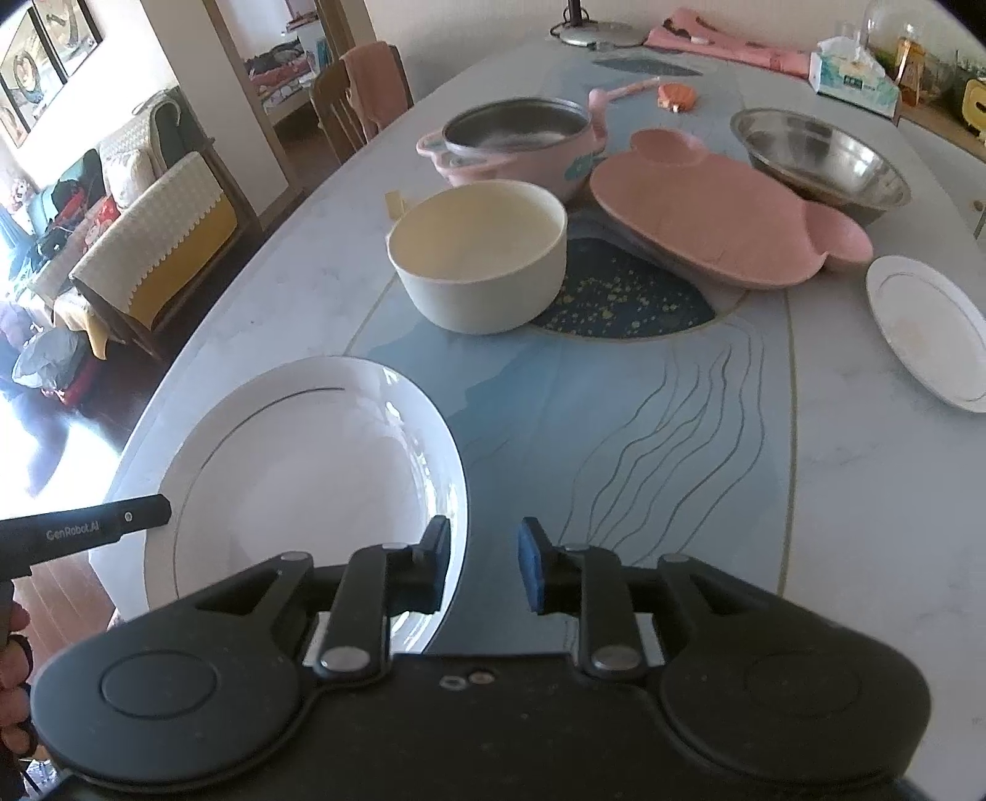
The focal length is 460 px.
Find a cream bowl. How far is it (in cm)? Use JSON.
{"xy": [481, 252], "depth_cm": 31.3}
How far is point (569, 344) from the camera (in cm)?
27.8
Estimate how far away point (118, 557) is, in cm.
25.7
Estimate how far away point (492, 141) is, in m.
0.357
